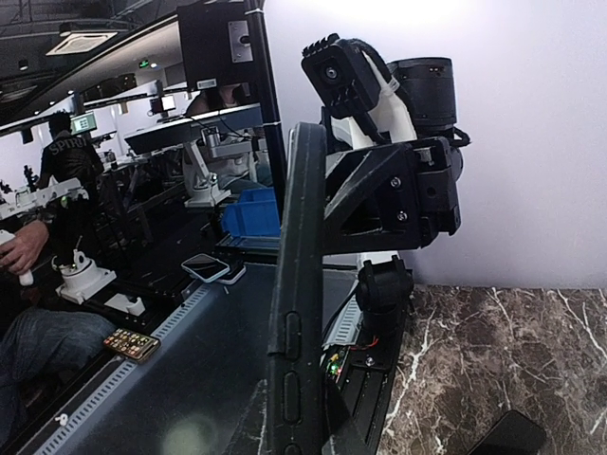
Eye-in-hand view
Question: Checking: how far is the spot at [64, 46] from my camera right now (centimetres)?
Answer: 321.6 cm.

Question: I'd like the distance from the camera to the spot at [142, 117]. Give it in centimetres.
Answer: 352.0 cm.

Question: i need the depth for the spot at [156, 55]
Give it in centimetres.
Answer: 396.9 cm.

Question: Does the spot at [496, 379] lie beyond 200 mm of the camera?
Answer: Yes.

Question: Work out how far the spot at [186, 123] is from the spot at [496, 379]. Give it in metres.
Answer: 0.873 m.

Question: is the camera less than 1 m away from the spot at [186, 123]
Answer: Yes.

